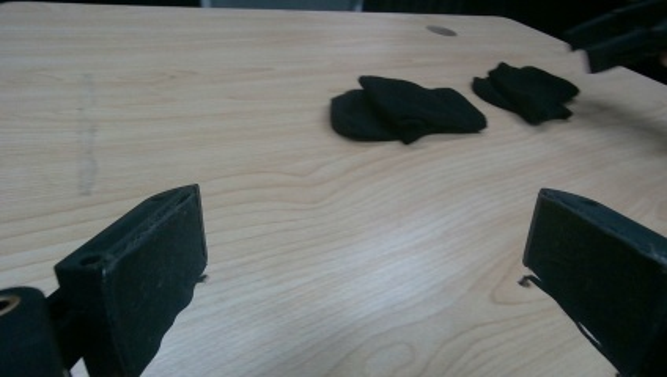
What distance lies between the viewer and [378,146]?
260mm

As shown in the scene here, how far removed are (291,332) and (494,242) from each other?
0.130 meters

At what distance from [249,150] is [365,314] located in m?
0.135

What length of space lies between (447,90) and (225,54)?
0.224 metres

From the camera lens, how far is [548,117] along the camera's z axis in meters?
0.328

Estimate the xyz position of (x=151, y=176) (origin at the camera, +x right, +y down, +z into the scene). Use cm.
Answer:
(-10.7, -0.7, 19.9)

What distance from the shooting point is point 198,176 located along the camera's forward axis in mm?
205

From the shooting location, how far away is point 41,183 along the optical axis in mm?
183

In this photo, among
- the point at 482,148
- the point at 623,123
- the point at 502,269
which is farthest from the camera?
the point at 623,123

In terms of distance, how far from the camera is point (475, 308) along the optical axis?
0.542ft

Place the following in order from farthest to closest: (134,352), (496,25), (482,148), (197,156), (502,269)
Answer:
(496,25) > (482,148) > (197,156) > (502,269) > (134,352)

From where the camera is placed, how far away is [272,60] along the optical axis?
35.2 cm

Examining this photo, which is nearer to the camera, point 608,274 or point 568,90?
point 608,274

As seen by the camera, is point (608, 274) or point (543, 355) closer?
point (608, 274)

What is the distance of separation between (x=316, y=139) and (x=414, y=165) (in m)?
0.074

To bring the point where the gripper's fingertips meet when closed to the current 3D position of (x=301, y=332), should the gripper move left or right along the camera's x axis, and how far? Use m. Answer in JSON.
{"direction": "left", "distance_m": 0.023}

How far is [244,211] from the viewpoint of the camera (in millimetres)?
190

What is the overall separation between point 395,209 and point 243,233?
0.091 metres

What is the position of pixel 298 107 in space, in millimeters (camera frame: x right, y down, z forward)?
(-30, -68, 287)

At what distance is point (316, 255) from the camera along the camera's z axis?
0.574 ft

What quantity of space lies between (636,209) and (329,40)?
35.2 centimetres

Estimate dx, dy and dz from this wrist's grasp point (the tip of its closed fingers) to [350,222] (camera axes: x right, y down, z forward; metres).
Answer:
(0.000, 0.012, 0.083)

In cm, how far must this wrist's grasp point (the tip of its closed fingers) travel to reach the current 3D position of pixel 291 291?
6.6

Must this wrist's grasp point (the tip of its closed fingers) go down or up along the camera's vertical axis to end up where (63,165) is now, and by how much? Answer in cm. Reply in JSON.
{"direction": "up", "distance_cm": 2.1}

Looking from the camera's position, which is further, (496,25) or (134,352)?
(496,25)

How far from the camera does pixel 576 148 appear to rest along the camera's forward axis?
12.17 inches

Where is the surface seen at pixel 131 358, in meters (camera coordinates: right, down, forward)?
(-0.037, 0.031, 0.062)
